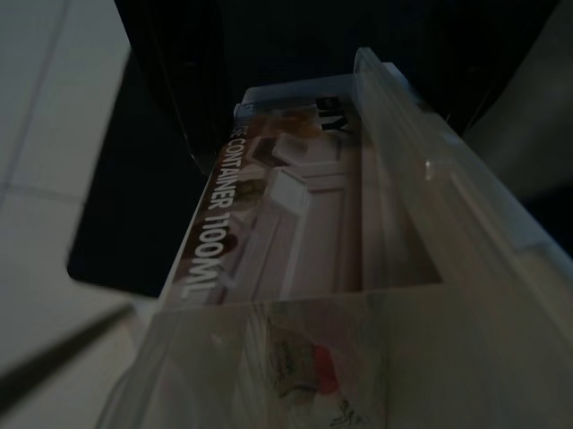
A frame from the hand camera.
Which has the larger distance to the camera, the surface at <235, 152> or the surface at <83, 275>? The surface at <83, 275>
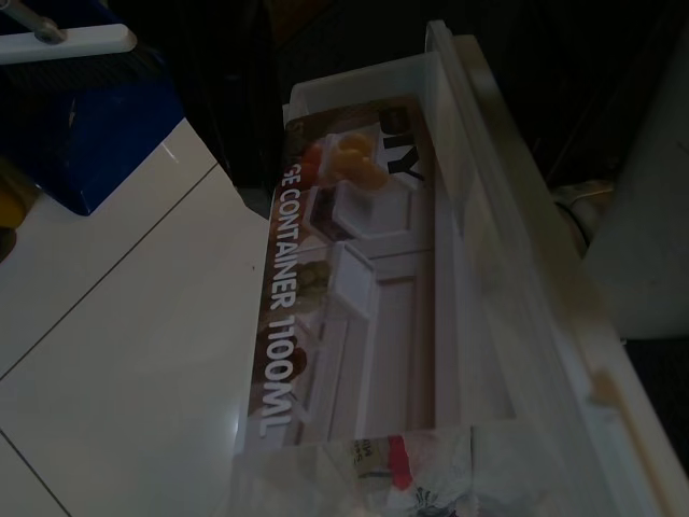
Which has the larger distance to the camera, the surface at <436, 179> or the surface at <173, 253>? The surface at <173, 253>
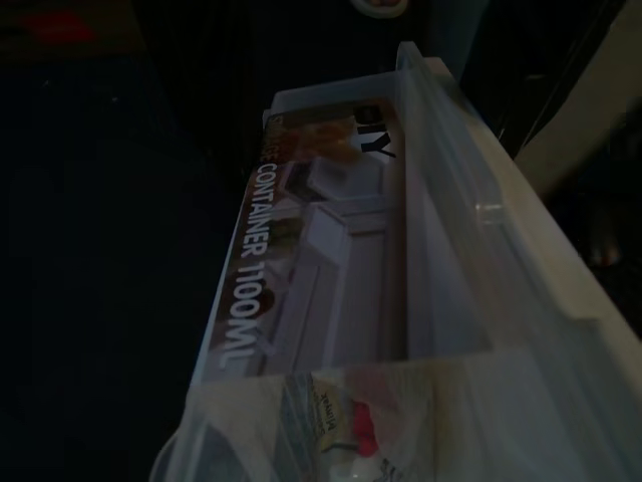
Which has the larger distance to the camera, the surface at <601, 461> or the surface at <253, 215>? The surface at <253, 215>
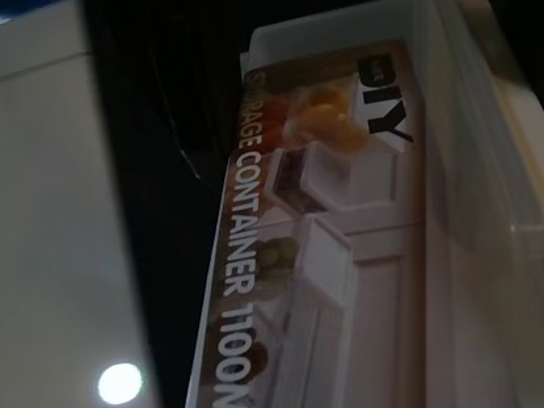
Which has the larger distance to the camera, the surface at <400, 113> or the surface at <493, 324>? The surface at <400, 113>
